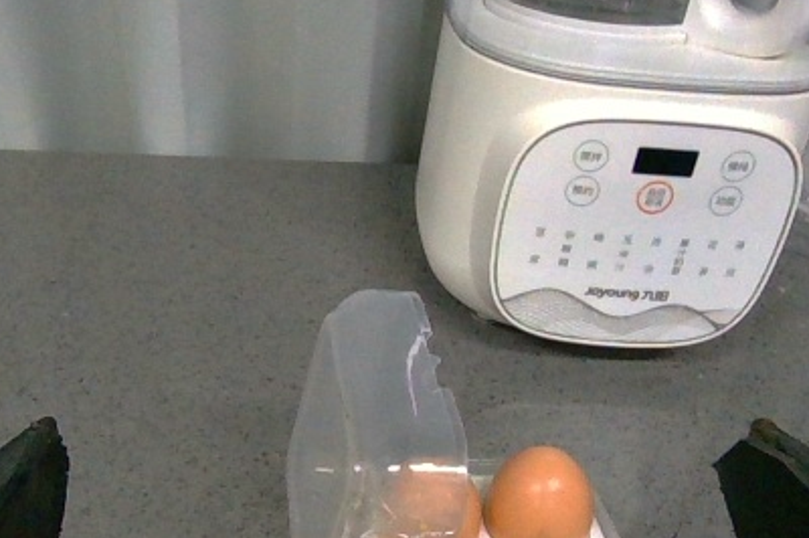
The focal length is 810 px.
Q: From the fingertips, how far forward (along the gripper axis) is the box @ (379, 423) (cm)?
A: ~9.6 cm
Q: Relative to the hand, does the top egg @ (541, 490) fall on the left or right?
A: Right
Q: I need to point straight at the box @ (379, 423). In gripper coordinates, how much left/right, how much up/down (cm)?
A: 0.7 cm to the right, 7.7 cm down
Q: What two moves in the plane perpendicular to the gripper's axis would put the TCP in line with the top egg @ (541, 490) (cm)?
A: 7.6 cm to the right, 15.7 cm down
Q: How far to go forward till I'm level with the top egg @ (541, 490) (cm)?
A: ~15.1 cm
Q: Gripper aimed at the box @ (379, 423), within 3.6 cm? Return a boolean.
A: False
